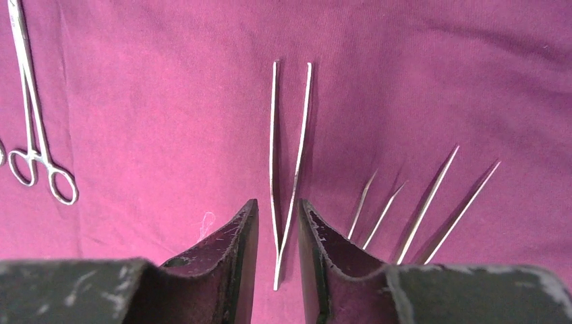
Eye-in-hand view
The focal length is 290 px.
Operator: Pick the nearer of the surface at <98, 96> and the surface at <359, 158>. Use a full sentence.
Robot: Comparing how far the surface at <98, 96> and the surface at <359, 158> are from the camera, the nearer is the surface at <359, 158>.
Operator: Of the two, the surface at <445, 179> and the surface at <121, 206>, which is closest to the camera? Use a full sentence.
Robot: For the surface at <445, 179> versus the surface at <121, 206>, closer to the camera is the surface at <445, 179>.
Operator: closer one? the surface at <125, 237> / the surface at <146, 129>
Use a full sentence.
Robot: Of the surface at <125, 237> and the surface at <146, 129>, the one in front from the camera's view is the surface at <146, 129>.
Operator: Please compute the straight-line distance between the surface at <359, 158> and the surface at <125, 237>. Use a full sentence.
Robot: The estimated distance from the surface at <125, 237> to the surface at <359, 158> is 18.7 centimeters.
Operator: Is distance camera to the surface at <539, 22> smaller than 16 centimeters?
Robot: Yep.
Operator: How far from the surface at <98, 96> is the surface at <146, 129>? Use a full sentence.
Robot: distance from the surface at <146, 129> to the surface at <98, 96> is roughly 3.8 centimeters
